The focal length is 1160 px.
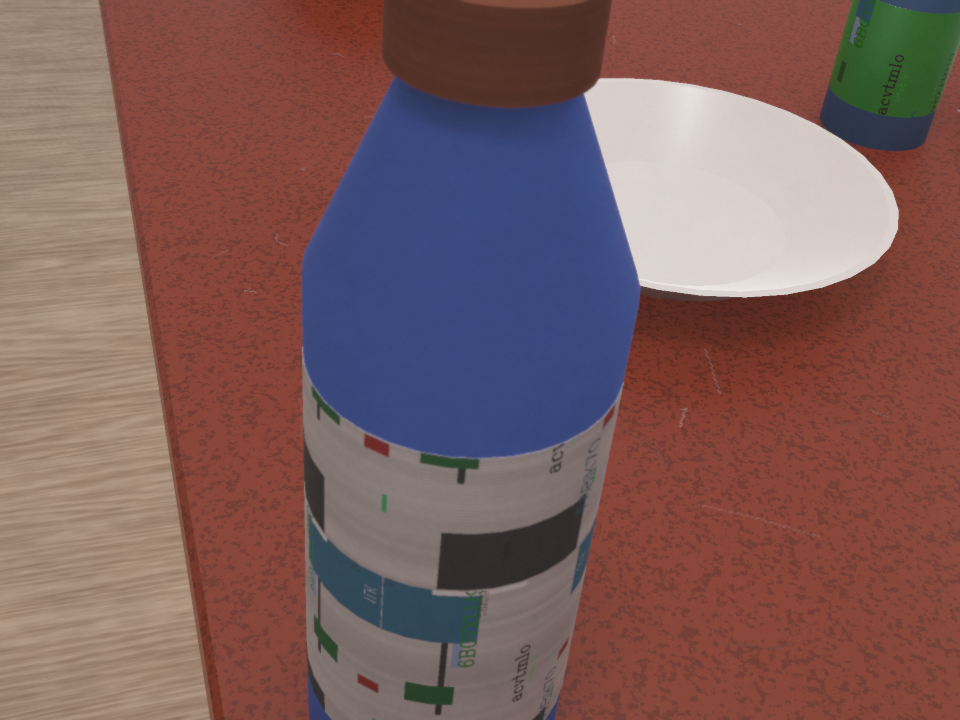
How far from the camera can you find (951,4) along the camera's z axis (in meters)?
0.43

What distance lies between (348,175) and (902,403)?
22.7 cm

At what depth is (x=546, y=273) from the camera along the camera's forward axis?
0.16 m

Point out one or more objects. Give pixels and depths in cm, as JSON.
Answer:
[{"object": "plate", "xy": [735, 193], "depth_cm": 42.3}]

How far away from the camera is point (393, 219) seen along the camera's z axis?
0.16 metres

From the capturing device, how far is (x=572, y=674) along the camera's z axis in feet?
0.83

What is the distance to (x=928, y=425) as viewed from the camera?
13.07 inches

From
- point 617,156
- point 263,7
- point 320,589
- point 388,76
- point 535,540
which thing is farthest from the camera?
point 263,7

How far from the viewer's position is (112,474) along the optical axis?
4.114 ft

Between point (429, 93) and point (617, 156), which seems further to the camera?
point (617, 156)

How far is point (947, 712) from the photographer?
0.25m

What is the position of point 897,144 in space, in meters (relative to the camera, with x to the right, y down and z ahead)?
(0.169, -0.087, 0.468)

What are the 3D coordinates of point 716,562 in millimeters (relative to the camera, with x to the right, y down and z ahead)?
(58, 49, 283)

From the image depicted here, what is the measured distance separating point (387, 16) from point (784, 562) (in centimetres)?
18.6

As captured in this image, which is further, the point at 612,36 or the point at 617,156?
the point at 612,36

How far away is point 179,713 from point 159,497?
275 mm

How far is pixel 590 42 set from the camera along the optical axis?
0.15 metres
